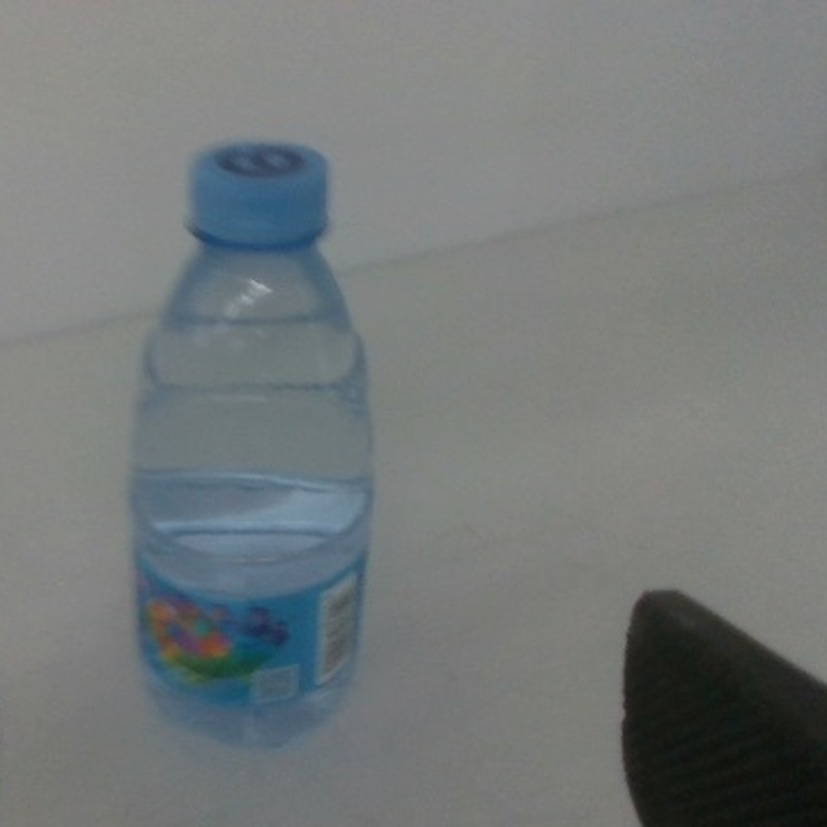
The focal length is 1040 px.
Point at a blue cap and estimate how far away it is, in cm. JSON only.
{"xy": [263, 189], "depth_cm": 21.0}
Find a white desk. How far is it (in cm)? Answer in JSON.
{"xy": [683, 391], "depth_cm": 45.7}
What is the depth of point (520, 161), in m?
0.586
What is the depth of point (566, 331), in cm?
50.0
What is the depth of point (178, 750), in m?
0.297
